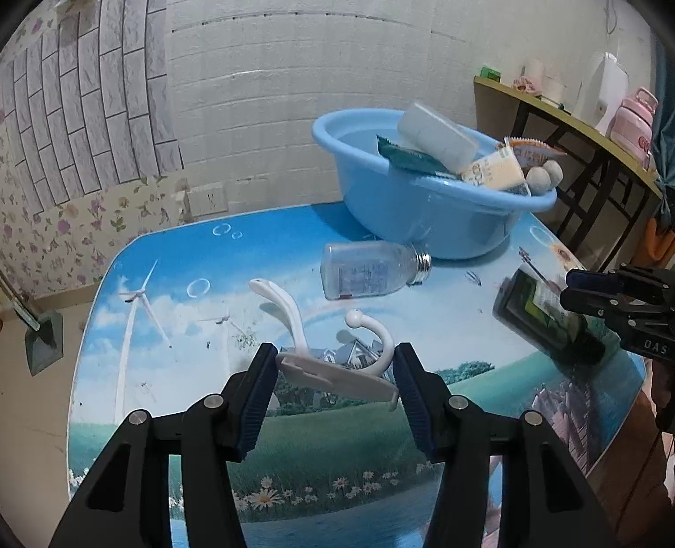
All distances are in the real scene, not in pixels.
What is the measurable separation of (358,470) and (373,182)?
0.617 feet

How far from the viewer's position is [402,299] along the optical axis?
0.21 metres

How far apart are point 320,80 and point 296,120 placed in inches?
5.16

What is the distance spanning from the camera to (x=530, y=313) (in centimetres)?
17.4

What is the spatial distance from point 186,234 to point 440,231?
24.7cm

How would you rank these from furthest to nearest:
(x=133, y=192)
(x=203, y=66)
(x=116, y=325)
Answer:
(x=133, y=192) → (x=203, y=66) → (x=116, y=325)

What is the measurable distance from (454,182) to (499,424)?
13.4 cm

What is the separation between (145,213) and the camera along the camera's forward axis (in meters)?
0.66

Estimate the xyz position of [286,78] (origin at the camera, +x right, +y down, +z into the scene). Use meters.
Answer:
(-0.124, -0.491, 0.536)

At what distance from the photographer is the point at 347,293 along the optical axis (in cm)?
19.4

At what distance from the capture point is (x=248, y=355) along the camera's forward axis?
0.539 ft

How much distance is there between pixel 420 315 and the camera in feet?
0.64

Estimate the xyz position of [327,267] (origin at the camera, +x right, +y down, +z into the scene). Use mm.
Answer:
(-7, -4, 188)

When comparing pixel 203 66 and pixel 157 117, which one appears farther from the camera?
pixel 157 117

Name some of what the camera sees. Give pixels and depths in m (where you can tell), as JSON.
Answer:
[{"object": "clear glass bottle", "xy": [366, 269]}, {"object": "white plastic hook", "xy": [336, 379], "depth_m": 0.108}, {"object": "blue basin", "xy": [419, 214], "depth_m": 0.191}, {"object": "table", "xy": [165, 267], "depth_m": 0.218}]

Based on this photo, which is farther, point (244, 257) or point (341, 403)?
point (244, 257)

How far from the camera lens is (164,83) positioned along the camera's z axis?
0.43 m

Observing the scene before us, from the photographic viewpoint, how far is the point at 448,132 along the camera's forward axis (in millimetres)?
162
